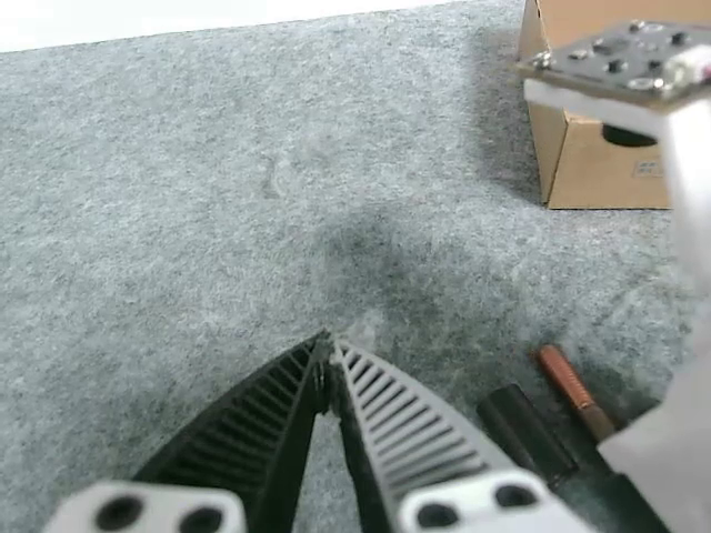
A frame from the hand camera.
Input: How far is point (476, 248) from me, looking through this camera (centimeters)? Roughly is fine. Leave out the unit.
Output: 24
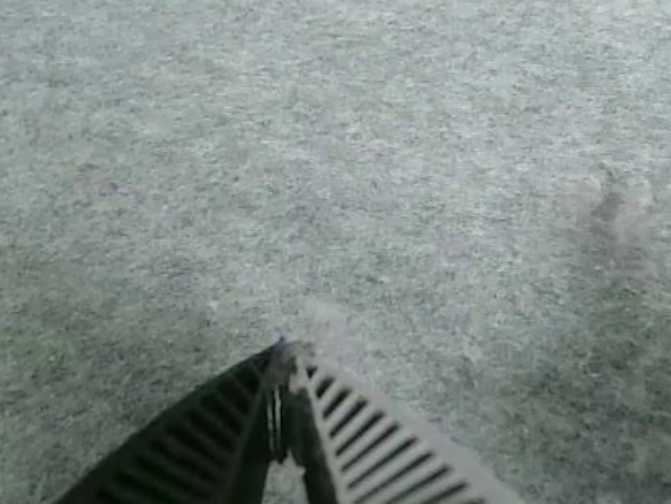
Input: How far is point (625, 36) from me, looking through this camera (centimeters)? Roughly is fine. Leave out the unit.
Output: 37
